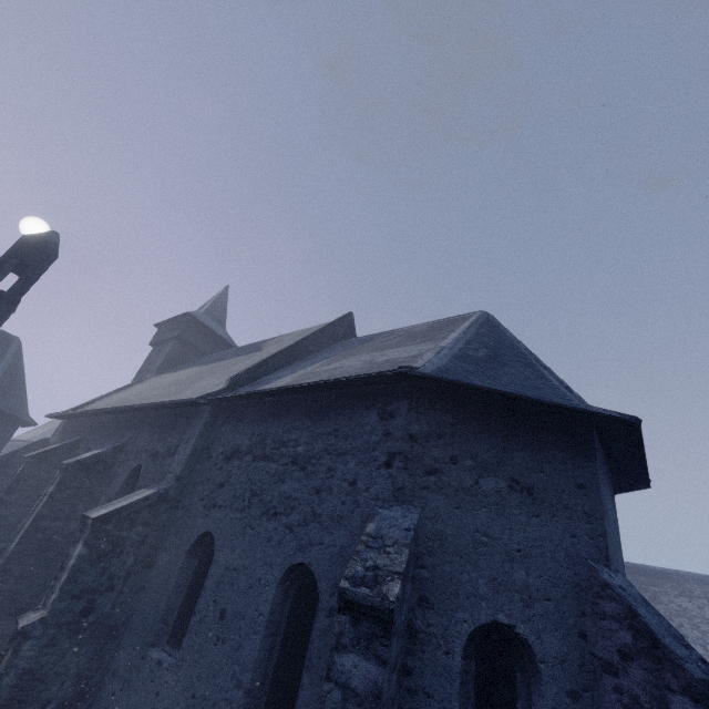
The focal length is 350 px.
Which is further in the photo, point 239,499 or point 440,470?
point 239,499

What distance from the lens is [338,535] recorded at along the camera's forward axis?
5.71 m

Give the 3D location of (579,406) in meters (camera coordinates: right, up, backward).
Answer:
(4.16, -0.95, -6.54)

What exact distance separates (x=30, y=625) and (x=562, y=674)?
345 inches

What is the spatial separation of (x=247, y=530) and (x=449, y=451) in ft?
13.8

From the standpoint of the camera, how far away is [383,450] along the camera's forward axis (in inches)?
239

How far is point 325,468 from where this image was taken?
6625mm

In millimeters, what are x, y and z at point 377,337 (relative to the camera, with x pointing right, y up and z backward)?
(805, 609, -12570)

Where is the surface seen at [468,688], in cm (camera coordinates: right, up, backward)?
(145, -426, -452)

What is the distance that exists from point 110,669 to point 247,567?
151 inches

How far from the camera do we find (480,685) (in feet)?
14.9

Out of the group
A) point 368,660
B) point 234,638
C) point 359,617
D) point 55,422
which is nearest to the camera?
point 368,660

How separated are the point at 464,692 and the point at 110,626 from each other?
7075 mm

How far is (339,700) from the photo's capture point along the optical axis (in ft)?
11.8

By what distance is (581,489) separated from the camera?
227 inches

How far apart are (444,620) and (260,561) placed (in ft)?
10.8

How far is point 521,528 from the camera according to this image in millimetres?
5418

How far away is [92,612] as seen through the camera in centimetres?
710

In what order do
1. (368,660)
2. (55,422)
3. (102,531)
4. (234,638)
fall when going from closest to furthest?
(368,660), (234,638), (102,531), (55,422)

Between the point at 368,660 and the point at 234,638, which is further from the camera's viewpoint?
the point at 234,638

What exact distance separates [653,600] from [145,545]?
106ft

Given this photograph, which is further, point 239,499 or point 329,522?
point 239,499

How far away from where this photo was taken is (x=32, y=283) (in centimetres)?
1342
